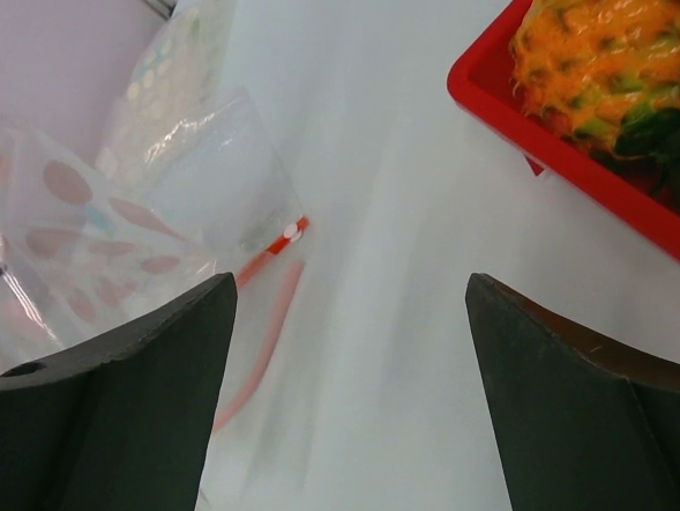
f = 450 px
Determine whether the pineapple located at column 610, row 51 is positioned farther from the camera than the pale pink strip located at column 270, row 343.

No.

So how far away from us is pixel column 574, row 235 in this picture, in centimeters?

Maybe 28.5 centimeters.

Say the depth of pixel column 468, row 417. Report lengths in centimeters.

Roughly 27.9 centimeters.

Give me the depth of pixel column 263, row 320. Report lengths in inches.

Around 16.3 inches.

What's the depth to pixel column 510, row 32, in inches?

I'd estimate 10.1 inches.

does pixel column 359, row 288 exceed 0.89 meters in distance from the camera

No.

